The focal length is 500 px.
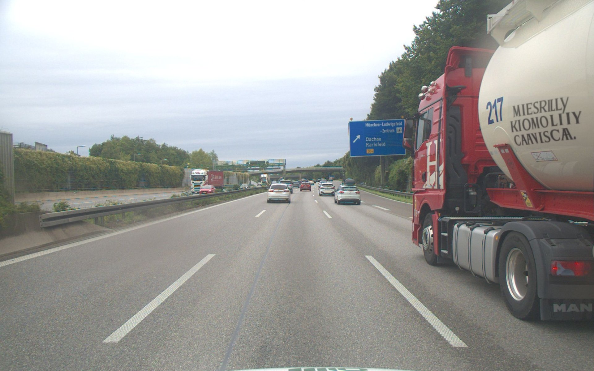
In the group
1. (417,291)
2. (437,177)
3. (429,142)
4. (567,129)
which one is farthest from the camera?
(429,142)

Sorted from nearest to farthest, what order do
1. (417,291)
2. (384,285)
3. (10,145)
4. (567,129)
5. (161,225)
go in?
(567,129), (417,291), (384,285), (10,145), (161,225)

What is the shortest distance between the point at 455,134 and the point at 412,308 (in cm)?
336

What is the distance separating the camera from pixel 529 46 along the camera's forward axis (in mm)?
5866

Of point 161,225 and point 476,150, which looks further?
point 161,225

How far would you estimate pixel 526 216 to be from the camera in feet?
27.9

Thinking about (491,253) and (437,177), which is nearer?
(491,253)

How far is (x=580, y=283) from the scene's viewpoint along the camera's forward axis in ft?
15.1

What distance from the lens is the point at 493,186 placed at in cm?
825

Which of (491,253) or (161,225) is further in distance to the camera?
(161,225)

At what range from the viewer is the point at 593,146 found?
188 inches

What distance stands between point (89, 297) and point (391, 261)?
577cm

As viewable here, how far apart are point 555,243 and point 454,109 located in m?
3.74

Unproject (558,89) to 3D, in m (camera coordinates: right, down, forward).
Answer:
(2.61, -0.90, 5.07)

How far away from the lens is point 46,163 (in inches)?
2086

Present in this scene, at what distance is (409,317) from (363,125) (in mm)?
68320

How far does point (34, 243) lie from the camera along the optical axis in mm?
11349

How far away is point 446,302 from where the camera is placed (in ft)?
21.9

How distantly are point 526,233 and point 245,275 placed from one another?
4446mm

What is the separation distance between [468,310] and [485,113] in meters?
3.34

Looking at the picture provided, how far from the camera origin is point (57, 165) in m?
55.3

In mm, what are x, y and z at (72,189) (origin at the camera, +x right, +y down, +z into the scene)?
(-27335, 798, 59478)

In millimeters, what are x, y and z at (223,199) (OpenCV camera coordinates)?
(-6559, 1338, 41782)
